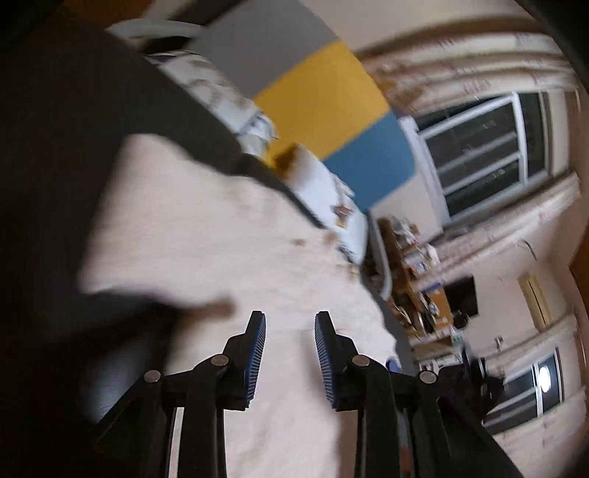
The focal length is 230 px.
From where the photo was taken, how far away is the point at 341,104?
732mm

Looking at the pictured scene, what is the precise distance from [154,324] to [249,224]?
15.2 cm

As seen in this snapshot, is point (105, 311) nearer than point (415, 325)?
Yes

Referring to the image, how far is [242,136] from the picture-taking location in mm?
553

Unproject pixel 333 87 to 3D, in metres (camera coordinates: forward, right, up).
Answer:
(0.682, 0.168, 0.654)

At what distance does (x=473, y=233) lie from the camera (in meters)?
1.347

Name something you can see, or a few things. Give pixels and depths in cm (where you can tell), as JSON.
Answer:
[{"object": "cluttered shelf", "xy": [412, 257], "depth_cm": 131.5}, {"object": "black round table", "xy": [74, 154]}, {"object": "cream knitted sweater", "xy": [228, 250], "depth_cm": 20.7}]

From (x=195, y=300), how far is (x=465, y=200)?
2036mm

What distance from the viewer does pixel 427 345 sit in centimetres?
234.0

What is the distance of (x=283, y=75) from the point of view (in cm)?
64.0

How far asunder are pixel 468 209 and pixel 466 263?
46.4 centimetres

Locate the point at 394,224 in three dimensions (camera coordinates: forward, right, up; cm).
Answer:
(143.4, 72.0, 22.5)

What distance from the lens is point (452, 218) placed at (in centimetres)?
152.6

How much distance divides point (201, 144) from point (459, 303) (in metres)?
2.836

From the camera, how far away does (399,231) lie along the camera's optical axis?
54.89 inches

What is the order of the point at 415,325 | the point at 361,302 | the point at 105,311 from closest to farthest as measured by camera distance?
the point at 105,311
the point at 361,302
the point at 415,325

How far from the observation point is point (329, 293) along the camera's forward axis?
0.330m

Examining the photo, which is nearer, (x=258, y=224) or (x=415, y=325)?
(x=258, y=224)
